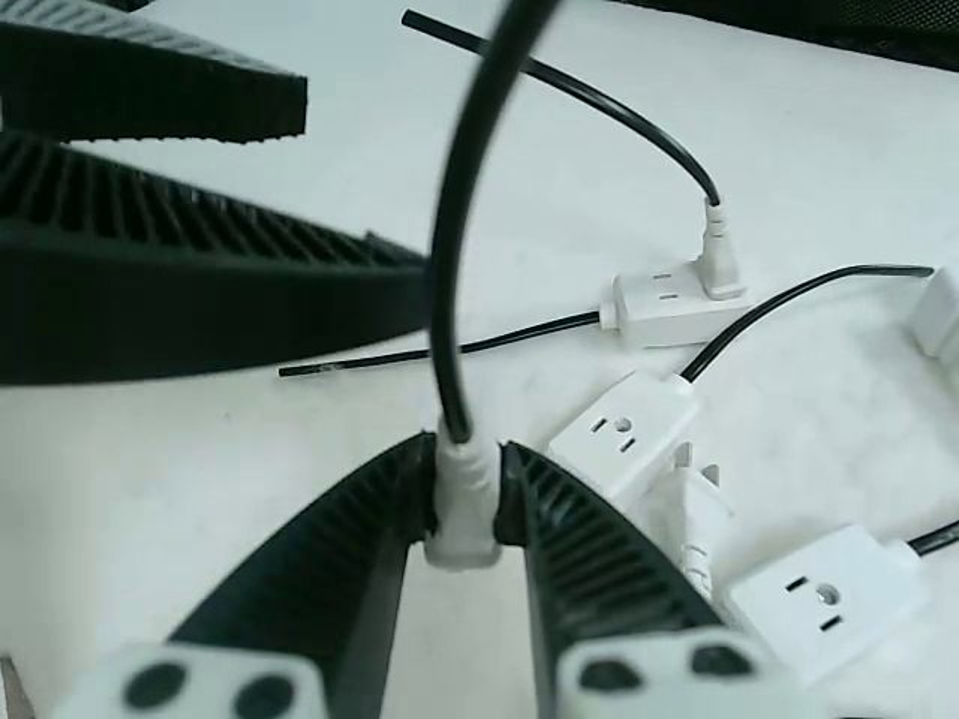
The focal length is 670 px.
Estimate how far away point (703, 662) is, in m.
0.075
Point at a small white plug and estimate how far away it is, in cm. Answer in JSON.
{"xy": [465, 542], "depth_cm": 12.4}
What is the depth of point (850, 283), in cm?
28.0
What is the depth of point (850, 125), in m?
0.358
